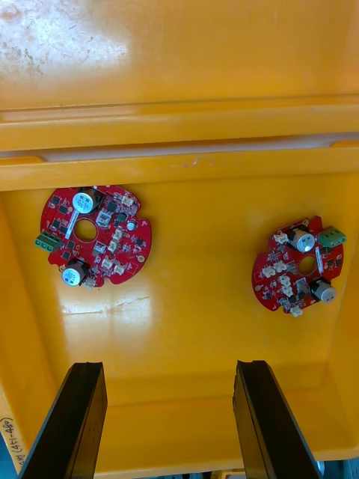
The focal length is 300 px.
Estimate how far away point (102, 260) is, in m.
0.243
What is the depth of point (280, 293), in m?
0.265
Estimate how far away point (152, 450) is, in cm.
29.5
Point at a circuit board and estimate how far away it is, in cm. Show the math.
Position in the image: (327, 263)
Edges: (257, 299), (322, 245)
Apparent span = √((322 − 257)² + (299 − 245)²) = 85 px
Physical span ≈ 7.4 cm
Depth = focal length × physical span ÷ apparent span = 300 × 7.4 ÷ 85 = 26.1 cm
